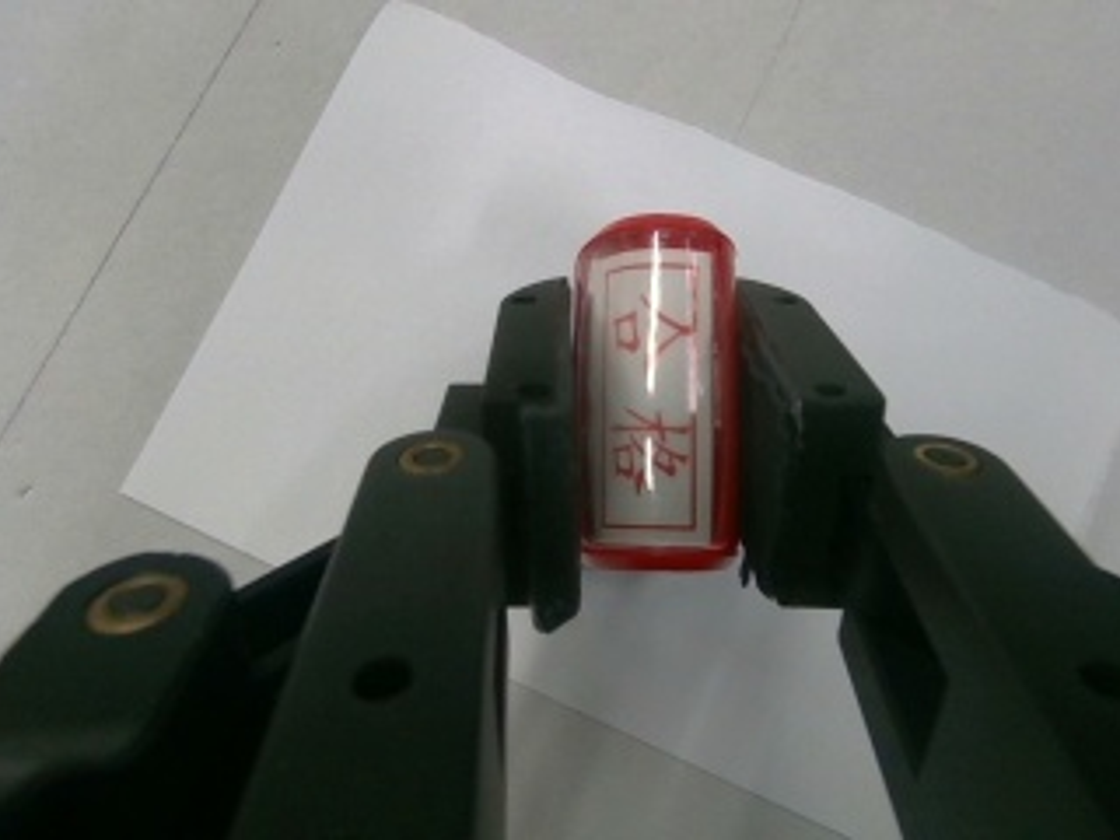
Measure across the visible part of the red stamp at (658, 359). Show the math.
Real span ≈ 4.8 cm
Edge pixels: (658, 215), (658, 568)
Span in pixels = 568 − 215 = 353 px
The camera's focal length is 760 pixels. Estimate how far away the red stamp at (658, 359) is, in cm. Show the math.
Depth = focal length × real span ÷ span in pixels = 760 × 4.8 ÷ 353 = 10.3 cm
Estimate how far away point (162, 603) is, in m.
0.061
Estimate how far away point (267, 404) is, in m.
0.131
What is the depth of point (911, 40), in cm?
14.4
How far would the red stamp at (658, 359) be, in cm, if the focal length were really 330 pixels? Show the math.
Depth = focal length × real span ÷ span in pixels = 330 × 4.8 ÷ 353 = 4.5 cm
